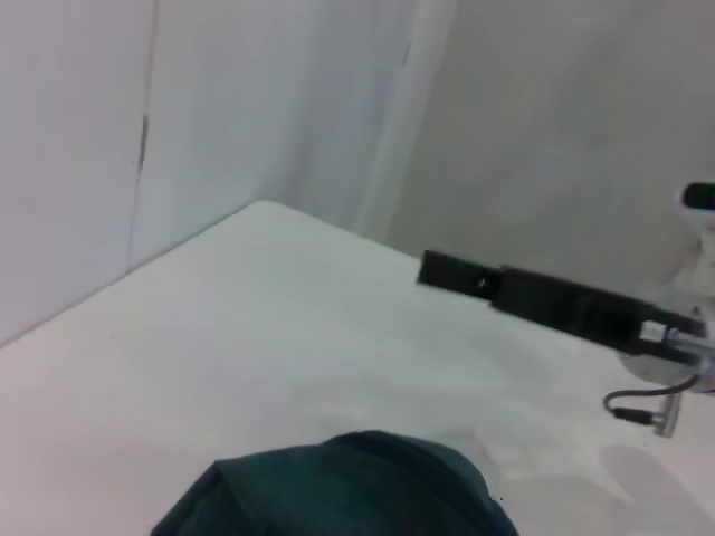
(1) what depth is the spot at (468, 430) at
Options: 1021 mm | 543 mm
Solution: 543 mm
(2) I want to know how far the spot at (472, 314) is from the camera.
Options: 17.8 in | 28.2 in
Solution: 28.2 in
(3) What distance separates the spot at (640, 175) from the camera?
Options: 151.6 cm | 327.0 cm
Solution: 151.6 cm
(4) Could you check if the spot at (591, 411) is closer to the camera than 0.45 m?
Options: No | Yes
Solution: No
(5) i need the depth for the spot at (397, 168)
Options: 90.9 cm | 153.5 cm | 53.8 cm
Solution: 153.5 cm
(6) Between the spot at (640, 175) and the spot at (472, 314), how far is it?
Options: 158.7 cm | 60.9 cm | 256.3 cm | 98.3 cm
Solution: 98.3 cm
